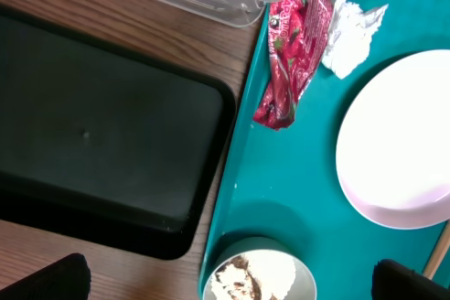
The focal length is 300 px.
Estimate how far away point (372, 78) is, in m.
0.298
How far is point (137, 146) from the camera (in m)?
0.305
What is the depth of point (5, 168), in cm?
30.3
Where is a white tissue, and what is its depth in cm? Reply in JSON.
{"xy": [354, 26], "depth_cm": 25.1}
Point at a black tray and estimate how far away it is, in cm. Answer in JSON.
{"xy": [88, 126], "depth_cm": 29.6}
